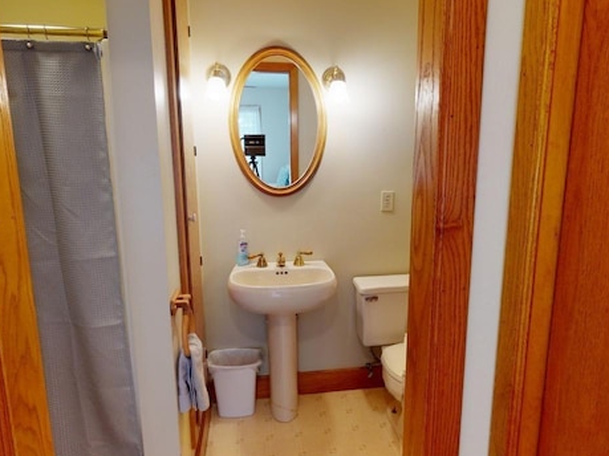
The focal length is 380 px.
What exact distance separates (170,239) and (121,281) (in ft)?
0.74

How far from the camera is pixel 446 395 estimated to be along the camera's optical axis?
65 centimetres

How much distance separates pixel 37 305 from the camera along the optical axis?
1.34 metres

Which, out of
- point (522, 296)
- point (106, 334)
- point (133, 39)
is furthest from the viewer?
point (106, 334)

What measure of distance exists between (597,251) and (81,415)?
1.67 meters

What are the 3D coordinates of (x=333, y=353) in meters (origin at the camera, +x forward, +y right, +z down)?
(2.39, 0.19, 0.80)

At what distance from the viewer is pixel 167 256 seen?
1360 millimetres

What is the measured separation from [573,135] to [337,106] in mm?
1737

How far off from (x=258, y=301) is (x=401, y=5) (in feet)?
5.97

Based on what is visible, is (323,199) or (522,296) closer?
(522,296)

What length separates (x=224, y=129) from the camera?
2.11m

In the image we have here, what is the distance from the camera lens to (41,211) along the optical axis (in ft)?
4.31

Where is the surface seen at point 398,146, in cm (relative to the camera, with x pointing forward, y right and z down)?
(222, 57, -49)

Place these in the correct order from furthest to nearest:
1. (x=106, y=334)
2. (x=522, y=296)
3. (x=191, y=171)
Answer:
(x=191, y=171) → (x=106, y=334) → (x=522, y=296)

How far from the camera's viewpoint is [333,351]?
2.39 m

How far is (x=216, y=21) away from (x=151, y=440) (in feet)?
6.47

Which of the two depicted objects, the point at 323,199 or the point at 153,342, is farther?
the point at 323,199

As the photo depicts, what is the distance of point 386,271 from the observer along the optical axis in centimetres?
232

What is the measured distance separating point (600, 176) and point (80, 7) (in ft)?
5.36

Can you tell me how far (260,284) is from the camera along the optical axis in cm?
213

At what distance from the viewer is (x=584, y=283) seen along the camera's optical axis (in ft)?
1.68

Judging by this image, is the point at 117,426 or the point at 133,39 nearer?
the point at 133,39

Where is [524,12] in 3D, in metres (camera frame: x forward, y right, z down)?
(0.54, 0.33, -0.32)
